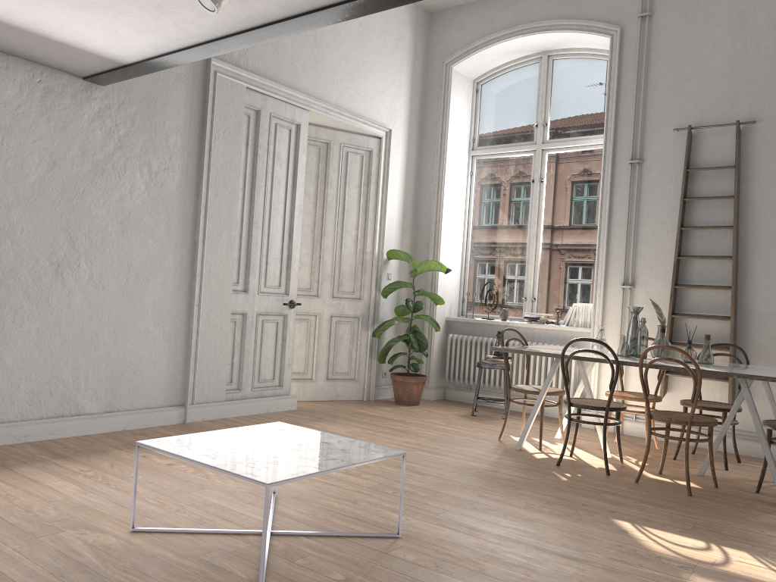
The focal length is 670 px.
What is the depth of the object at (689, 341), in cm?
485.0
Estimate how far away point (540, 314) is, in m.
7.12
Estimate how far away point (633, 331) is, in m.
5.16
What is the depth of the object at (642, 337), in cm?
506.6
